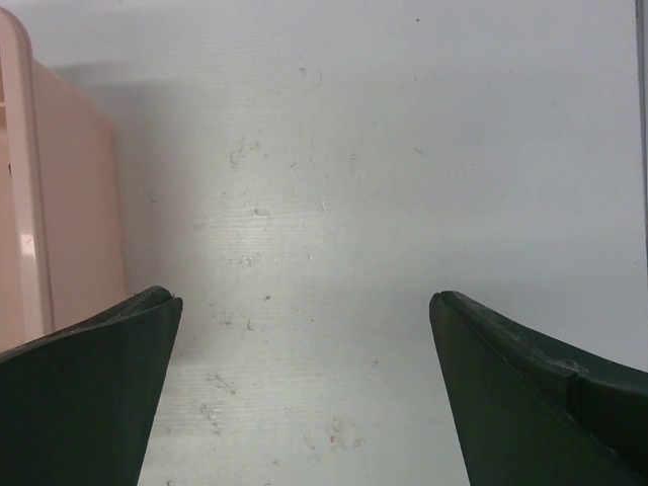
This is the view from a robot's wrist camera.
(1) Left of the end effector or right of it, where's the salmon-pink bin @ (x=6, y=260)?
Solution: Left
